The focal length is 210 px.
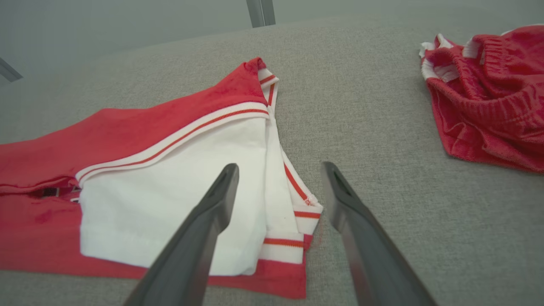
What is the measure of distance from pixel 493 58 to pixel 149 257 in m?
0.30

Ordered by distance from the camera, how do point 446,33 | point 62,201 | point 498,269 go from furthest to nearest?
point 446,33 > point 62,201 > point 498,269

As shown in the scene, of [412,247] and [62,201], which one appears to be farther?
[62,201]

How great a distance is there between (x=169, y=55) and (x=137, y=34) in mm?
451

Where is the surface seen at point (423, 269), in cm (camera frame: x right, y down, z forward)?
(9.0, 6.9, 12.0)

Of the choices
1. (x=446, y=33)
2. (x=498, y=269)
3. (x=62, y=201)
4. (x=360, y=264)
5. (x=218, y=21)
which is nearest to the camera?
(x=360, y=264)

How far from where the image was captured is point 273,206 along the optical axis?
0.14 m

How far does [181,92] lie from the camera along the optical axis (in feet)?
0.79

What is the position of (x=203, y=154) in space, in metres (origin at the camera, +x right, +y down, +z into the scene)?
(-0.055, 0.001, 0.170)

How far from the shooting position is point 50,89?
1.048 feet

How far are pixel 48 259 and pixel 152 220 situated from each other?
0.09m

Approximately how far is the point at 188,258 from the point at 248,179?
9.2 cm

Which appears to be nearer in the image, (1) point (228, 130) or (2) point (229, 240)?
(2) point (229, 240)

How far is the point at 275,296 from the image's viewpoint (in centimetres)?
12.4

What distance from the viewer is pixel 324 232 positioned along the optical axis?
13.8 centimetres

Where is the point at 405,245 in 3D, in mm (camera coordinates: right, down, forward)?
(83, 57, 127)

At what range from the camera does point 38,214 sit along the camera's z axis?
163mm

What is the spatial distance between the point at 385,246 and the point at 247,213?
0.304 feet

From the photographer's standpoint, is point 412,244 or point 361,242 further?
point 412,244

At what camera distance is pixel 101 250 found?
147 millimetres

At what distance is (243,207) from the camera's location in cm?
14.1

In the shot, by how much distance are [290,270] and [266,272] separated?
0.01m

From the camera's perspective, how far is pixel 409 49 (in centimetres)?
23.2
